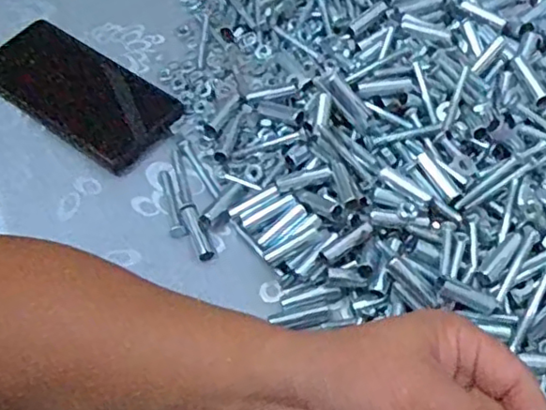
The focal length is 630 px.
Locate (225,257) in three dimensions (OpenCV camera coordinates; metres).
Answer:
(-0.032, 0.036, 0.430)

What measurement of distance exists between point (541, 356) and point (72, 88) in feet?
1.298

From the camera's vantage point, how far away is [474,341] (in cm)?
30.2

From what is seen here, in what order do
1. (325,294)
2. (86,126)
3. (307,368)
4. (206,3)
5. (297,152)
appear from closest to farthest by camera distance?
1. (307,368)
2. (325,294)
3. (297,152)
4. (86,126)
5. (206,3)

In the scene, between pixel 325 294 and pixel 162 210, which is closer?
pixel 325 294

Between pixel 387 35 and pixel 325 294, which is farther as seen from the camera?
pixel 387 35

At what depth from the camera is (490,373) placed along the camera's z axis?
0.972 ft

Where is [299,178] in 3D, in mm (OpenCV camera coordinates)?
(19, -18, 436)

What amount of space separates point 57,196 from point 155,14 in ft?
0.624

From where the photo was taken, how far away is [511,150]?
420 mm

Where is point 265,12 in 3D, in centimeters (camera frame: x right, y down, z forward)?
(-0.6, -16.0, 52.8)

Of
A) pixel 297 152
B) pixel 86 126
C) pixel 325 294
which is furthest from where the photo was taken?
pixel 86 126

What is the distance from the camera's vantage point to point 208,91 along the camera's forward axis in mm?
500

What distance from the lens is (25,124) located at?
494 millimetres

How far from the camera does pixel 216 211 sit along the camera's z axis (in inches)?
17.21

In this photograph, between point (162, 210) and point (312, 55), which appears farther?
point (312, 55)

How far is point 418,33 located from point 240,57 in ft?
0.476

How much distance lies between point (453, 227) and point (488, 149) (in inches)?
2.75

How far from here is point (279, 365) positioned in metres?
0.311

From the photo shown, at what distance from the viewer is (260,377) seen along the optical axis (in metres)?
0.310

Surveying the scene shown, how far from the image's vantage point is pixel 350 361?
29.8 cm

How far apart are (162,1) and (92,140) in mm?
149

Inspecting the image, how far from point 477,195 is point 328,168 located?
10.3 centimetres
